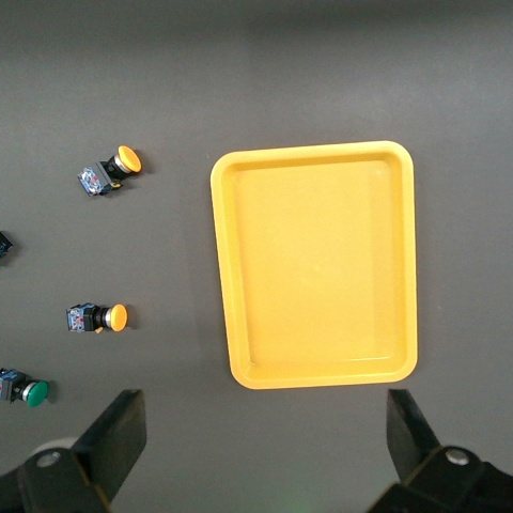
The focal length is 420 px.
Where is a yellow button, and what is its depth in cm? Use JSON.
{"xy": [128, 157], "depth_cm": 55.4}
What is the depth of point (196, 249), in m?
0.595
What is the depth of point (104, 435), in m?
0.121
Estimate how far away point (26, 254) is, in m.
0.605
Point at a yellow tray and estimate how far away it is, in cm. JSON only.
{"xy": [316, 219], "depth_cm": 57.6}
